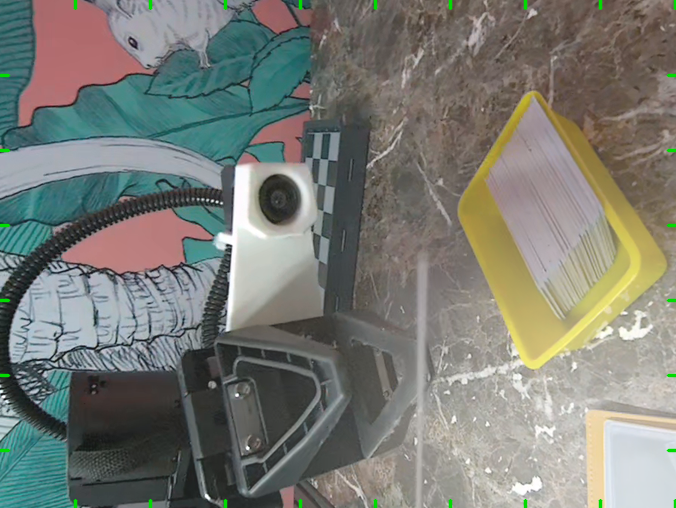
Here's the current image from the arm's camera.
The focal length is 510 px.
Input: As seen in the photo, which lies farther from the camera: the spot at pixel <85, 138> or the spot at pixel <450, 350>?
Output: the spot at pixel <85, 138>
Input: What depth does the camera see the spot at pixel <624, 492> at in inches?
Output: 9.7 in
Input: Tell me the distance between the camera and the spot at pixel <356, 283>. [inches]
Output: 24.1 in
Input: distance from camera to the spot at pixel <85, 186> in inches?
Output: 28.5 in
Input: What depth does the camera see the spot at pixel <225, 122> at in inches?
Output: 31.6 in
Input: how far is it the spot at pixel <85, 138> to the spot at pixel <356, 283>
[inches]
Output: 15.8 in
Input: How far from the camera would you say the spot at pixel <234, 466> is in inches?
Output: 8.5 in
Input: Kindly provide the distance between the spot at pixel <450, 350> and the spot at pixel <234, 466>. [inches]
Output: 9.9 in
